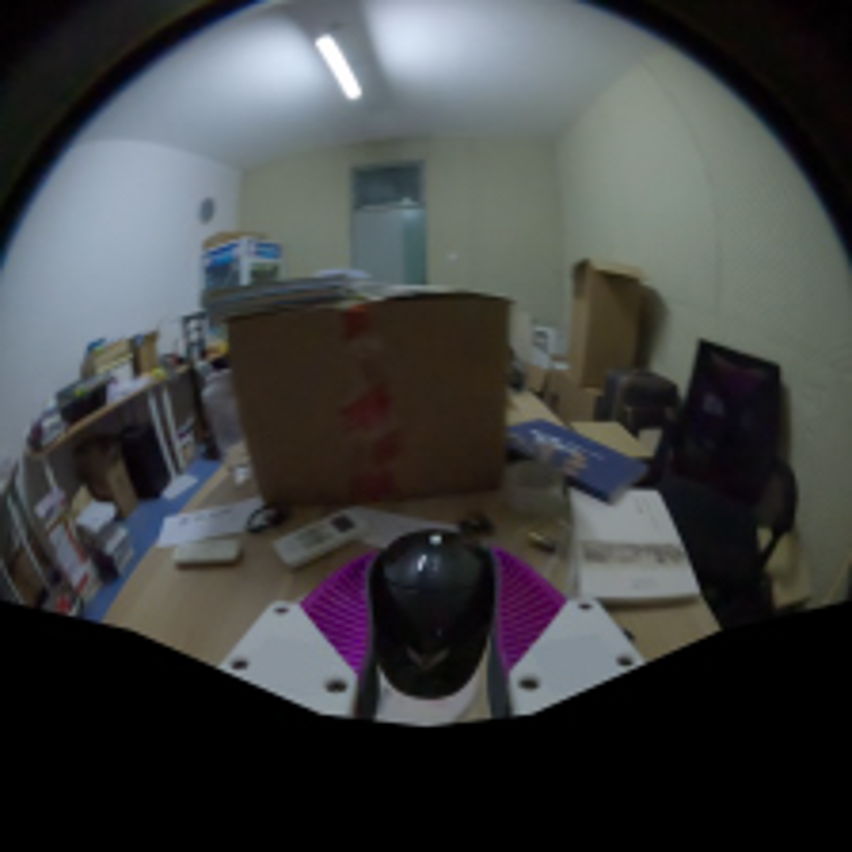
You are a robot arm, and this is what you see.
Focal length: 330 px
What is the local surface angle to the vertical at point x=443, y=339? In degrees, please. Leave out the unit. 0
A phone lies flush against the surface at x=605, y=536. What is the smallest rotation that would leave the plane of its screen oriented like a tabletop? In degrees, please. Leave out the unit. 1
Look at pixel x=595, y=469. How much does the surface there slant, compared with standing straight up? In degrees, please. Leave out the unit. 84
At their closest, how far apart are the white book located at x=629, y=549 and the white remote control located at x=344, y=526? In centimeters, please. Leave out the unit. 28.5
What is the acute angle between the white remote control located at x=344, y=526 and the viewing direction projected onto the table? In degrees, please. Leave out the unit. 49
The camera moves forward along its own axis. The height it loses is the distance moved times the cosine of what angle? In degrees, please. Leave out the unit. 68
